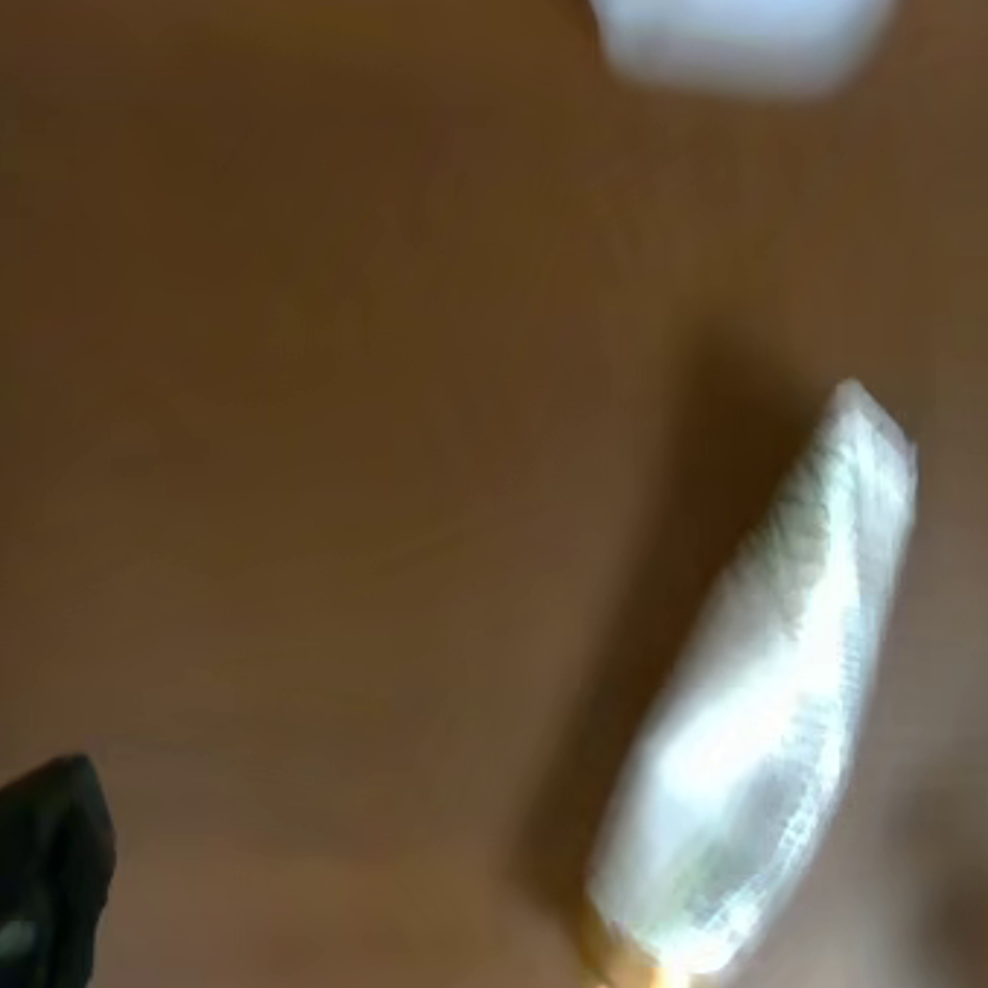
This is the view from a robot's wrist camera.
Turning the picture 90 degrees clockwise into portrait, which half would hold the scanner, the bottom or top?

bottom

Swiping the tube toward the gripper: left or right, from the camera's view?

left

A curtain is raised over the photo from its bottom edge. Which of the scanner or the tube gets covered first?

the tube

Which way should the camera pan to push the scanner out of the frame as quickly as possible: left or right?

left

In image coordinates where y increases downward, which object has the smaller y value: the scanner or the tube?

the scanner

